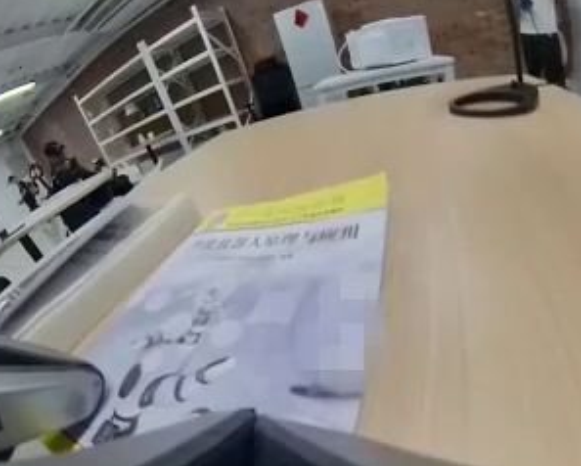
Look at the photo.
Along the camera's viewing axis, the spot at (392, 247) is 0.2 m out.
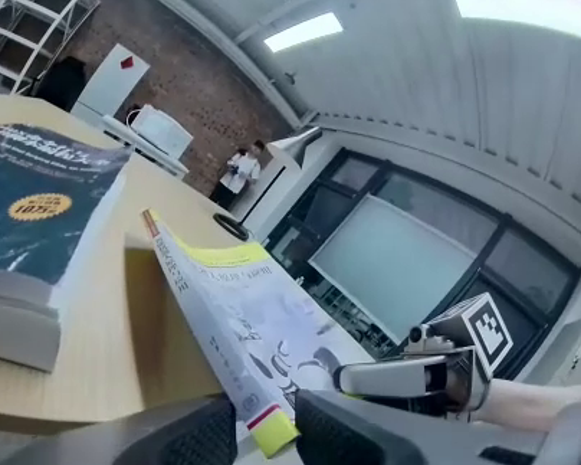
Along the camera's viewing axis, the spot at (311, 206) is 3.6 m out.
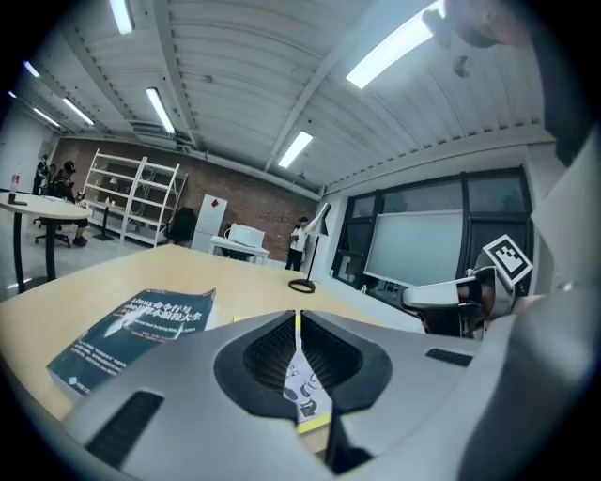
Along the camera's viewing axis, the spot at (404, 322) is 1.6 m out.
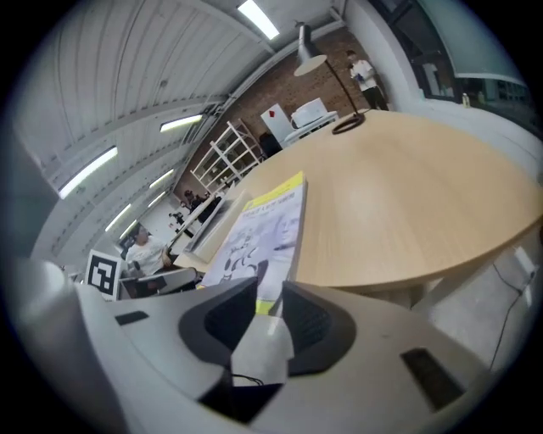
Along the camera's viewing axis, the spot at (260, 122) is 3.3 m out.
